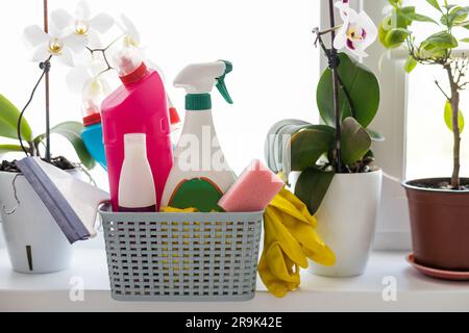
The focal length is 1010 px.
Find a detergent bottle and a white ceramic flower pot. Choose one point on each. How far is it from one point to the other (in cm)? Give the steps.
Detergent bottle: at (137, 118), depth ≈ 167.5 cm
White ceramic flower pot: at (349, 222), depth ≈ 177.6 cm
Offset in the image plane ≈ 40.5 cm
Depth offset = 177.6 − 167.5 = 10.1 cm
Distance = √(offset in the image plane² + depth offset²) = √(40.5² + 10.1²) = 41.7 cm
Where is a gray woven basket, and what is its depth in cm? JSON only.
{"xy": [181, 256], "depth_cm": 166.4}
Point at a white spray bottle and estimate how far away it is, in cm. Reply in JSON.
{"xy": [199, 143], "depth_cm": 168.4}
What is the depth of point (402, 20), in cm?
178.8
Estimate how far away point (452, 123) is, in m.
1.80
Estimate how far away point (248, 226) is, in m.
1.66
